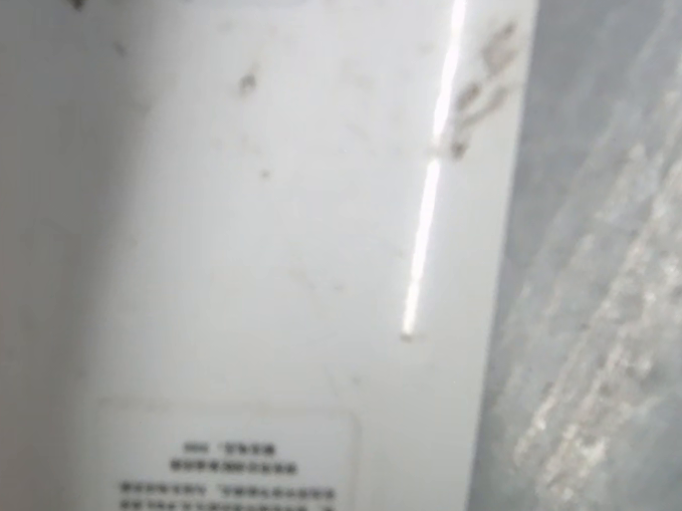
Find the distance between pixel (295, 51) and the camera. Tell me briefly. Roughly 64 millimeters from the viewpoint.
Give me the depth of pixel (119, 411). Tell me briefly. It's about 68 millimeters away.
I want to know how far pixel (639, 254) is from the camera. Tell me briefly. About 88 millimeters.
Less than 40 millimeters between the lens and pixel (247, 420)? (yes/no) no
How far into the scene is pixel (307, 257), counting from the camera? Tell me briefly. Maybe 68 millimeters.
